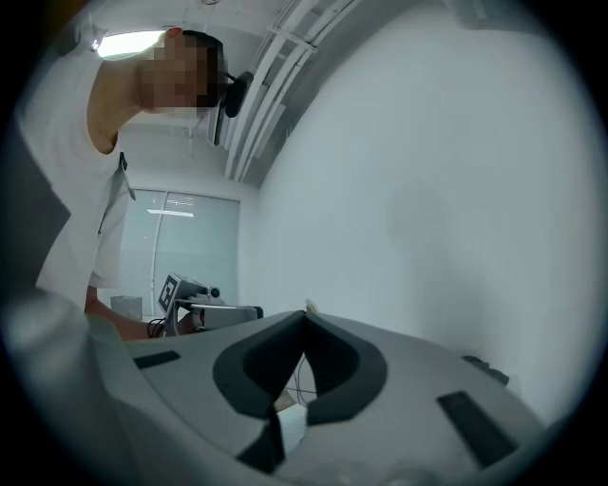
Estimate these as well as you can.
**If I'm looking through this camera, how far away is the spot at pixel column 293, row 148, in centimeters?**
The camera is 131.1 centimeters from the spot at pixel column 293, row 148.

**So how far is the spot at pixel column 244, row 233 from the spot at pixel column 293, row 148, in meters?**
Somewhere around 1.304 meters.

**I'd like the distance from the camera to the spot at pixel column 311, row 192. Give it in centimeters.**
96.4 centimeters or so.

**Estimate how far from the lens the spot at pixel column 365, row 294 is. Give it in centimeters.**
It's about 55.2 centimeters away.

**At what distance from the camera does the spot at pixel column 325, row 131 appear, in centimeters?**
It's 87.2 centimeters away.

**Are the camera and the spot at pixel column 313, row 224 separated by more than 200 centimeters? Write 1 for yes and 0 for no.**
0

